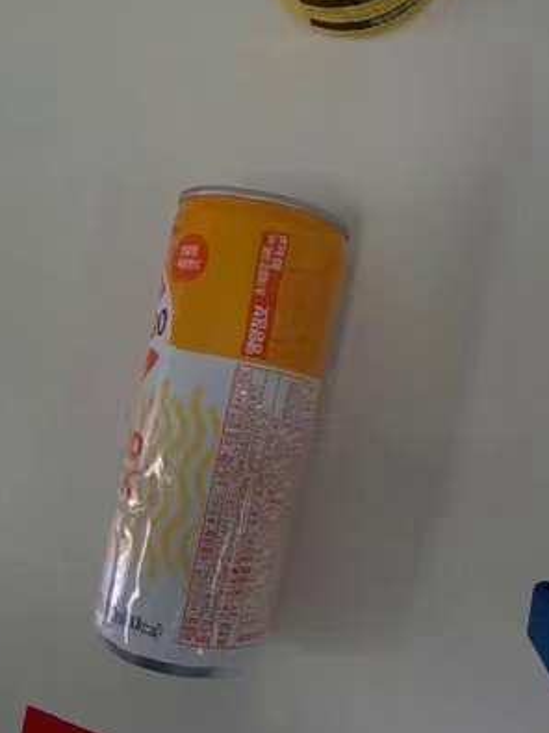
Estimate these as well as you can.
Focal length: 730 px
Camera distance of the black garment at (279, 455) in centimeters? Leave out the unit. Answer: Not in the image
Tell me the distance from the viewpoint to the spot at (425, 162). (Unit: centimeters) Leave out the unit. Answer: 23.5
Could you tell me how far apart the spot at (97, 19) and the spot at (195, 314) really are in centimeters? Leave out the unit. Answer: 15.0
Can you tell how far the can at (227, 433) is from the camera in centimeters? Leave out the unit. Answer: 19.4
